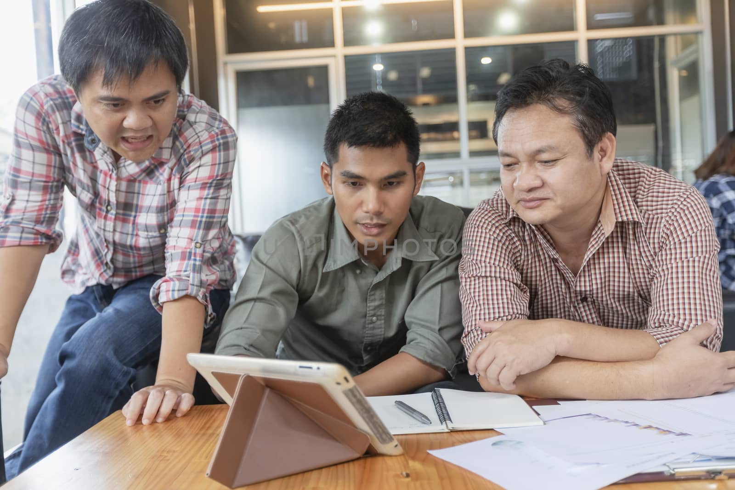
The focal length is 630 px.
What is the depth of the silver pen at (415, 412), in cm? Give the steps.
Edge pixels: (394, 402), (431, 424)
True size parallel to the image plane ≈ 6.5 cm
Size in pixels = √((431 − 394)² + (424 − 402)²) = 43 px
Depth = focal length × true size / size in pixels = 630 × 6.5 / 43 = 95.2 cm
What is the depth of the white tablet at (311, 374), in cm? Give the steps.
Edge pixels: (187, 359), (383, 423)
True size parallel to the image plane ≈ 23.3 cm
Size in pixels = √((383 − 187)² + (423 − 359)²) = 206 px
Depth = focal length × true size / size in pixels = 630 × 23.3 / 206 = 71.3 cm
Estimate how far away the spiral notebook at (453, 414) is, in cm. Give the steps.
Edge pixels: (377, 414), (528, 404)
True size parallel to the image plane ≈ 23.0 cm
Size in pixels = √((528 − 377)² + (414 − 404)²) = 151 px
Depth = focal length × true size / size in pixels = 630 × 23.0 / 151 = 96.0 cm
